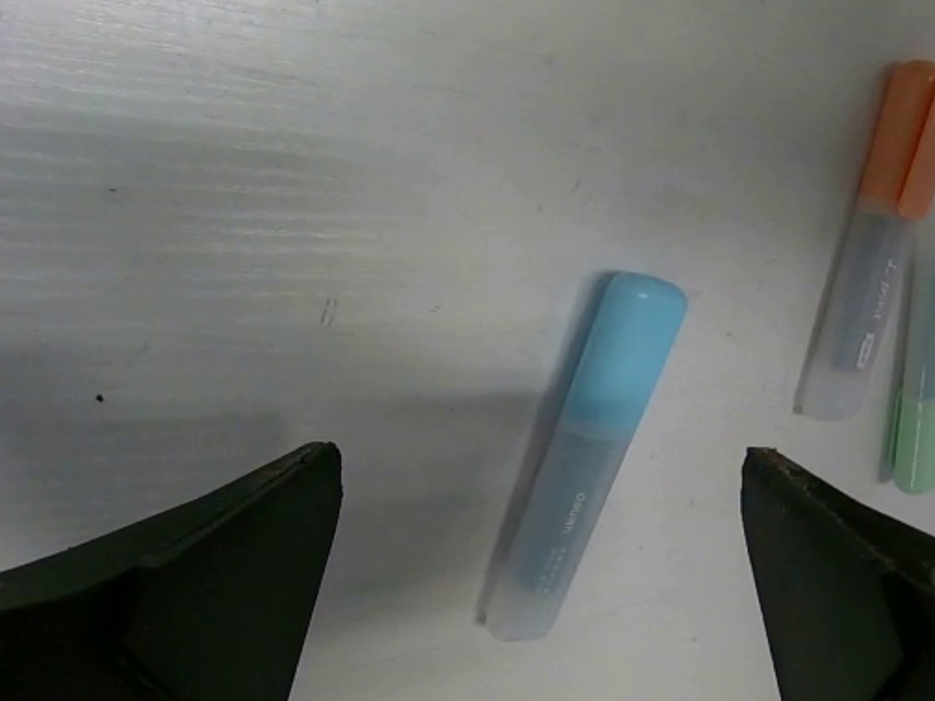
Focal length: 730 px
A grasp on the light blue marker at (x=640, y=312) requires a jaw opening of about 22 mm.
The z-distance from the camera to the light blue marker at (x=640, y=312) is 193 mm.
By my estimate, the orange-capped marker at (x=924, y=102) is 215 mm from the camera.
